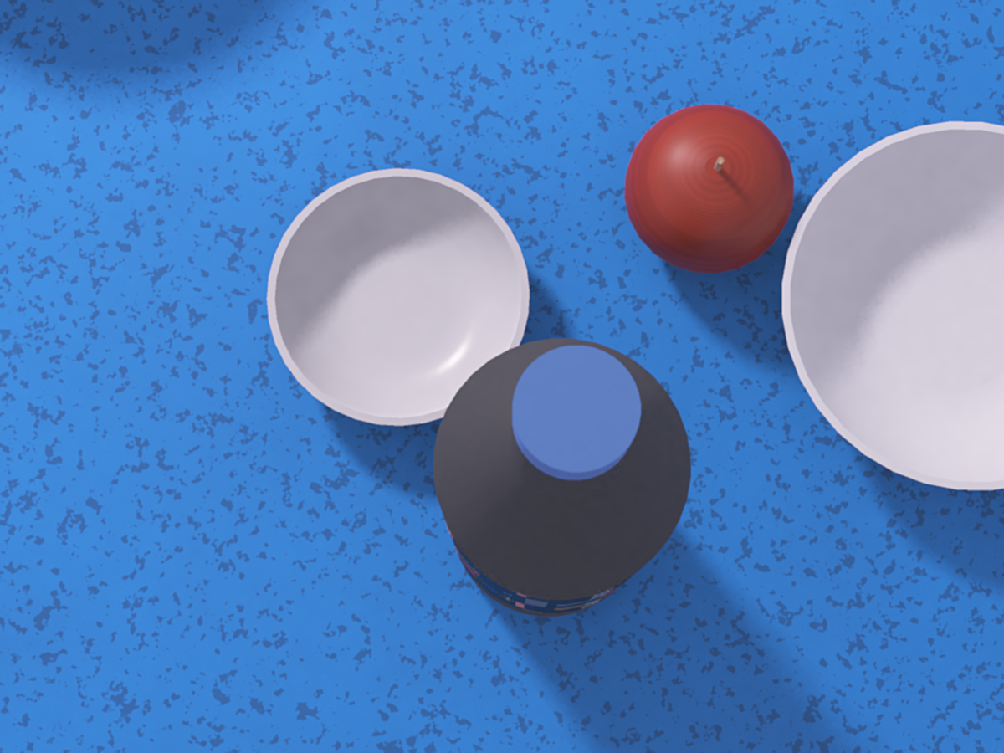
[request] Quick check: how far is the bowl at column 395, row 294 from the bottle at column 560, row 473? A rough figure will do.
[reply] Best guess: 31 cm.
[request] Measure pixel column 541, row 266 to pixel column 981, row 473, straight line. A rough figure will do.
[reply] Close to 19 cm.
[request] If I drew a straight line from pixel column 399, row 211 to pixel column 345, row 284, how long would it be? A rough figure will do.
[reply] 4 cm
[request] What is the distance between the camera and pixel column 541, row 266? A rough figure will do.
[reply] It's about 75 cm away.
